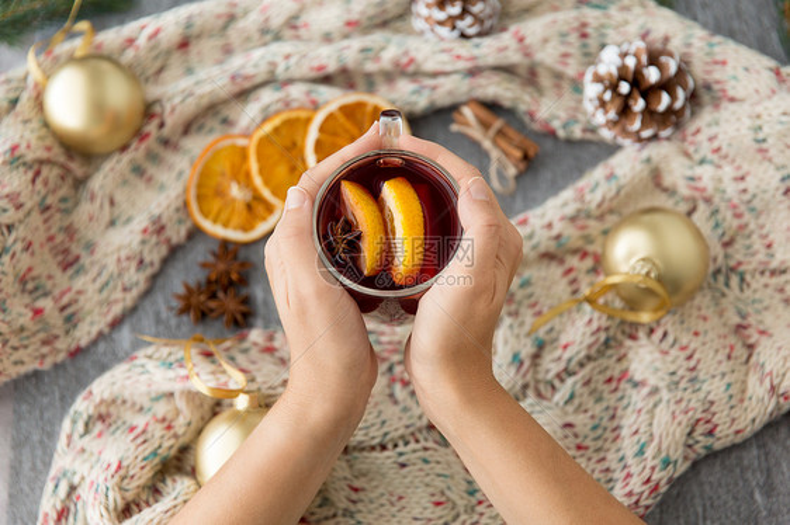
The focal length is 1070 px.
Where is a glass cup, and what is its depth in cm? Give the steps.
Location: (435, 222)
Edge pixels: (387, 320), (395, 110)
Size in the image = √((395 − 387)² + (320 − 110)²) = 210 px
True size ≈ 11.1 cm
Depth = focal length × true size ÷ size in the image = 1070 × 11.1 ÷ 210 = 56.6 cm
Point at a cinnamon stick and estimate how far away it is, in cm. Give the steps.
Location: (502, 136)
Edge pixels: (457, 110), (532, 157)
Size in the image = √((532 − 457)² + (157 − 110)²) = 89 px
True size ≈ 6.2 cm
Depth = focal length × true size ÷ size in the image = 1070 × 6.2 ÷ 89 = 74.5 cm
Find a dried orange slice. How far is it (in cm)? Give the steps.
Location: (342, 124)
Edge pixels: (305, 148), (384, 98)
Size in the image = √((384 − 305)² + (148 − 98)²) = 93 px
True size ≈ 6.3 cm
Depth = focal length × true size ÷ size in the image = 1070 × 6.3 ÷ 93 = 72.5 cm
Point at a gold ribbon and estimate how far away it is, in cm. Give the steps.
Location: (610, 309)
Edge pixels: (533, 322), (668, 294)
Size in the image = √((668 − 533)² + (322 − 294)²) = 138 px
True size ≈ 8.8 cm
Depth = focal length × true size ÷ size in the image = 1070 × 8.8 ÷ 138 = 68.2 cm
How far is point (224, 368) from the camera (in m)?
0.69
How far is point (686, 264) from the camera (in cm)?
68.0
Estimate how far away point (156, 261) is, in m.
0.74
